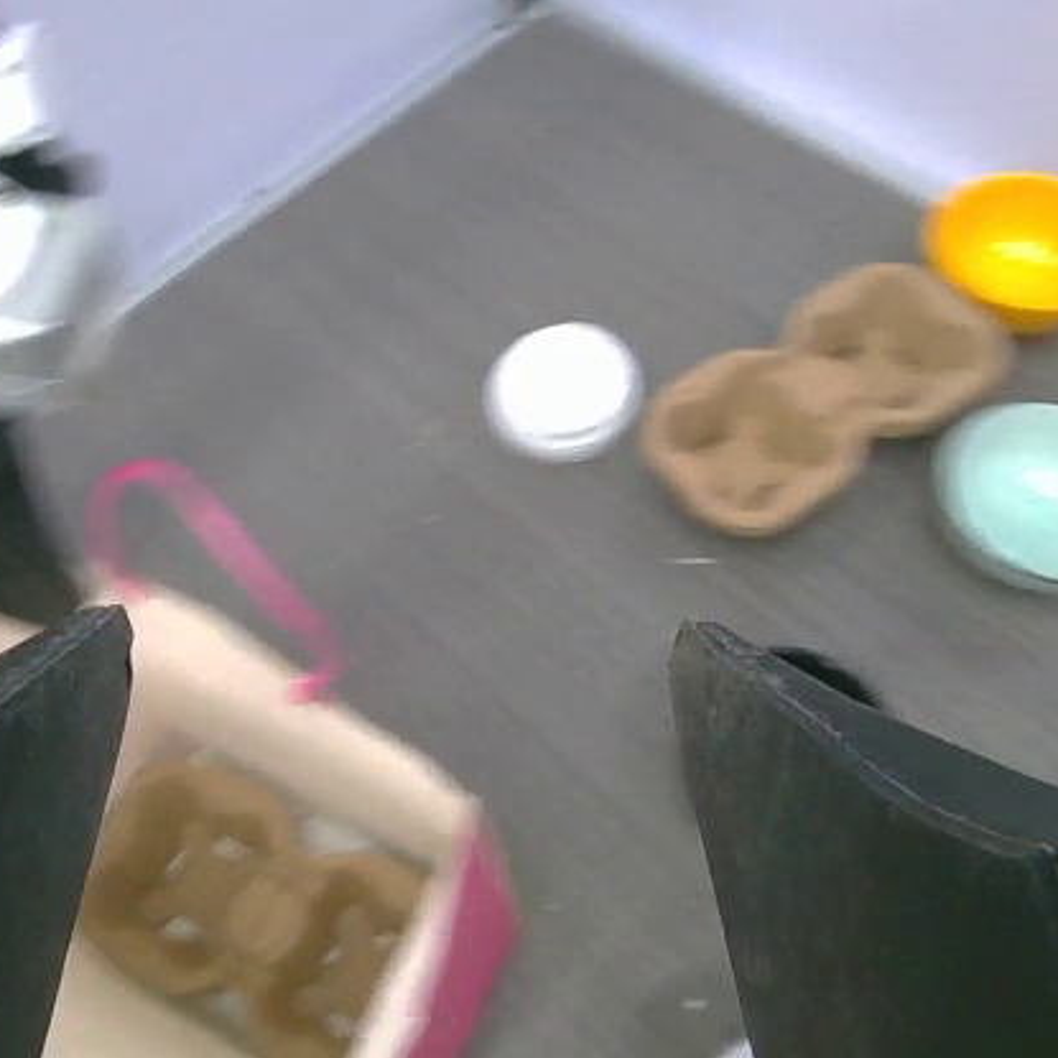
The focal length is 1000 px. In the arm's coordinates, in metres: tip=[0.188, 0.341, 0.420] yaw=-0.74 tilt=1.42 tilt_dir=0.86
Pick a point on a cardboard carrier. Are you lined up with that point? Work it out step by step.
Cardboard carrier: pixel (299, 924)
Spot straight below the gripper: (523, 981)
Error right in the picture ≈ -0.103 m
Error up in the picture ≈ 0.020 m
Picture right, in the arm's axes = (cos(yaw), sin(yaw)) = (cos(-0.74), sin(-0.74)) = (0.738, -0.674)
Picture up, in the arm's axes = (-sin(yaw), cos(yaw)) = (0.674, 0.738)
Move = error right * picture right + error up * picture up = -0.103 * (0.738, -0.674) + 0.020 * (0.674, 0.738) = (-0.063, 0.084) m
Target = tip + move = (0.188, 0.341) + (-0.063, 0.084) = (0.125, 0.425) m
Distance to move = sqrt((-0.063)^2 + 0.084^2) = 0.105 m
Lined up (within 0.02 m)? 0.105 >= 0.02, so no
